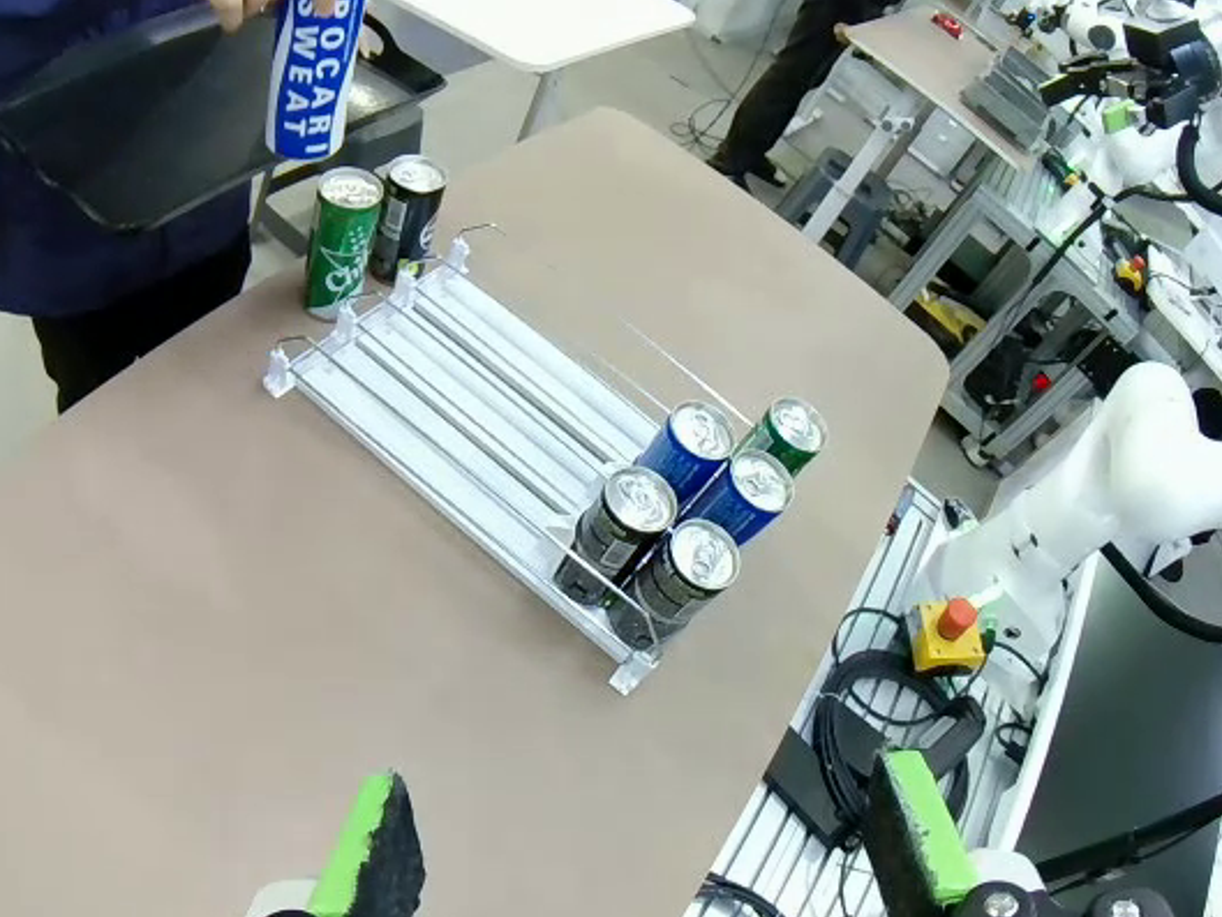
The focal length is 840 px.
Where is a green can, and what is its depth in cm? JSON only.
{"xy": [345, 218], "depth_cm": 60.1}
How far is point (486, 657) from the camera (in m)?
0.60
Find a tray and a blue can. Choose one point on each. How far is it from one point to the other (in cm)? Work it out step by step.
Tray: pixel (146, 121), depth ~ 56.7 cm
Blue can: pixel (751, 490), depth ~ 57.1 cm
Offset across the image ~ 57.2 cm
Depth offset = 57.1 - 56.7 = 0.4 cm
Distance = sqrt(offset across the image**2 + depth offset**2) = sqrt(57.2**2 + 0.4**2) = 57.2 cm
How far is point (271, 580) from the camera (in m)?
0.56
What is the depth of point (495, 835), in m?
0.54
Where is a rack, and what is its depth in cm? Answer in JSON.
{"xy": [504, 426], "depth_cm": 69.8}
